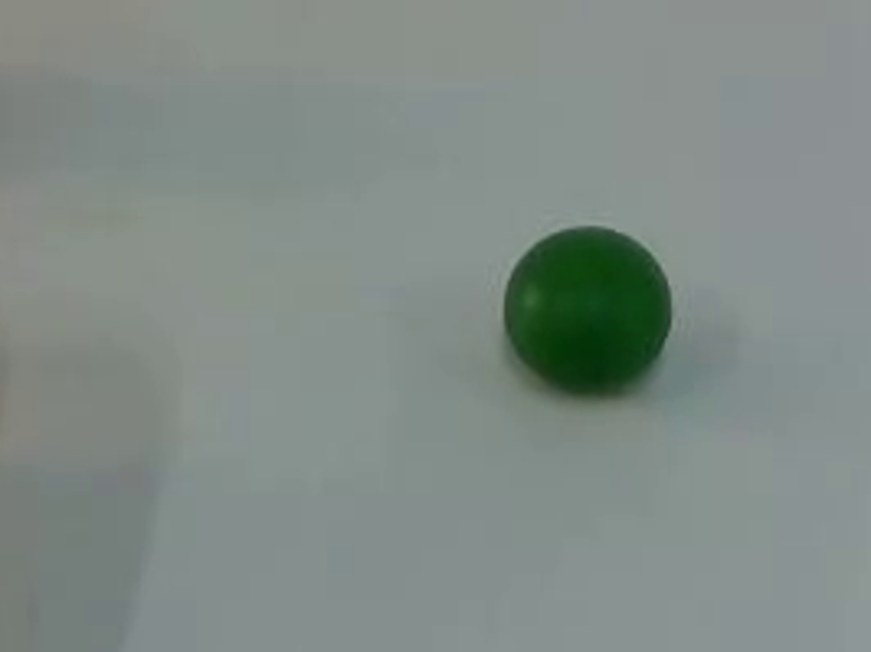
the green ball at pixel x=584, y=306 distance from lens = 51 centimeters
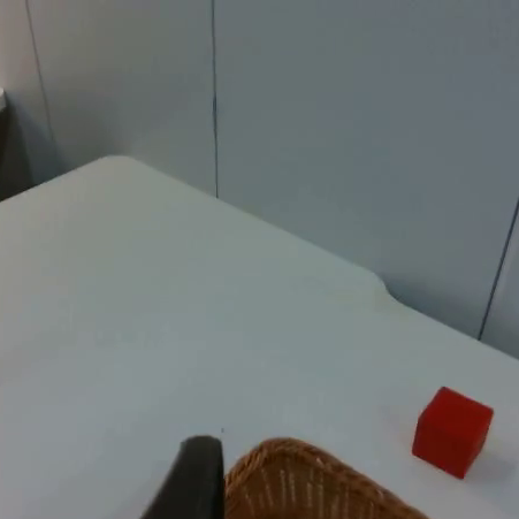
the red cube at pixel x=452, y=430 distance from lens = 59 centimeters
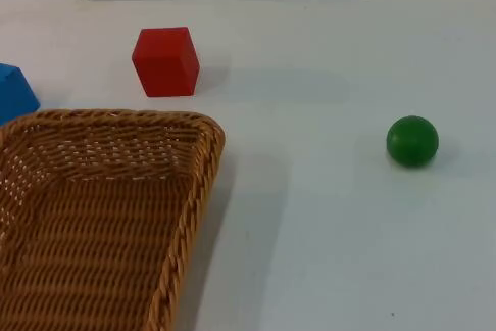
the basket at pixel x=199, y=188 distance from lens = 46 centimeters
